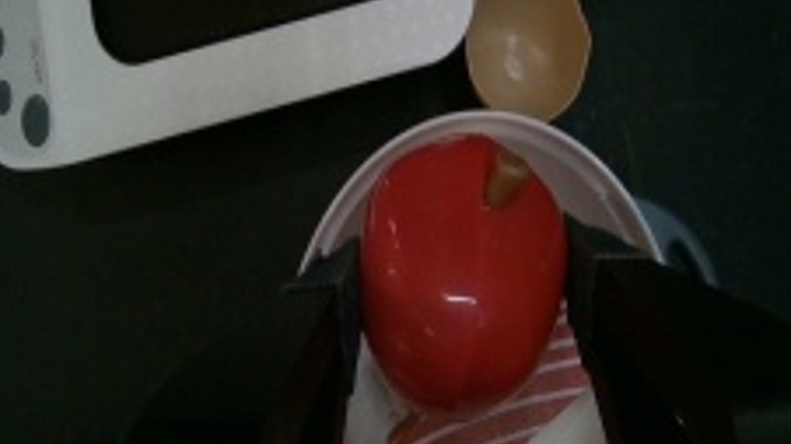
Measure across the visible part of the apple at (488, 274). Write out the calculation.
True span: about 4.5 cm
Edge pixels: (362, 274), (561, 274)
Apparent span = 561 - 362 = 199 px
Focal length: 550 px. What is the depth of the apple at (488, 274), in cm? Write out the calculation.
Distance = focal length * true span / apparent span = 550 * 4.5 / 199 = 12.4 cm
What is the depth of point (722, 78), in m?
0.220
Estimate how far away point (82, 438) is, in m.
0.198
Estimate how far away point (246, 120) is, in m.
0.210
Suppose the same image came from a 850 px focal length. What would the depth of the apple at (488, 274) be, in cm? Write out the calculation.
Distance = focal length * true span / apparent span = 850 * 4.5 / 199 = 19.2 cm
